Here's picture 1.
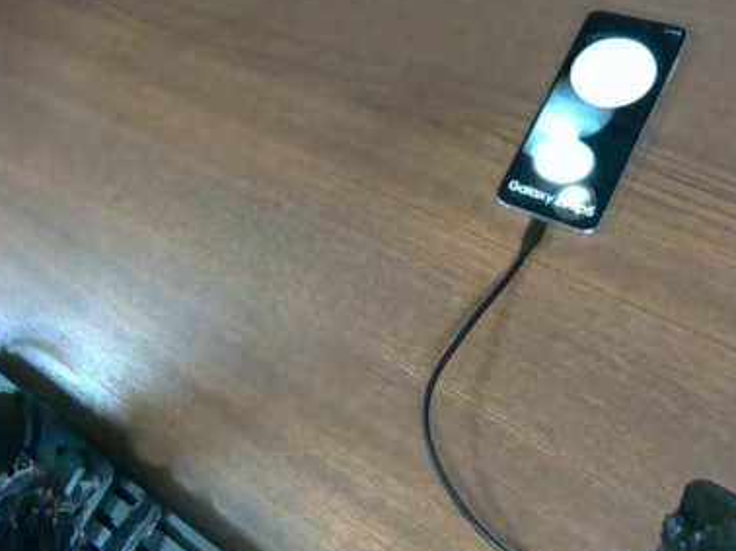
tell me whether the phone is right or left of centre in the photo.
right
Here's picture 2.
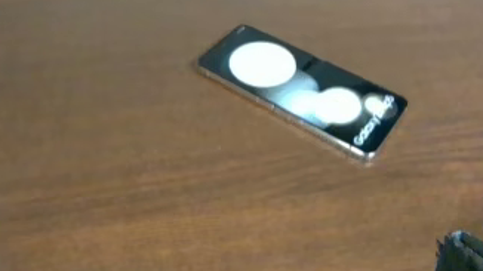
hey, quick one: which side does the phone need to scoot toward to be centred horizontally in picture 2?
left
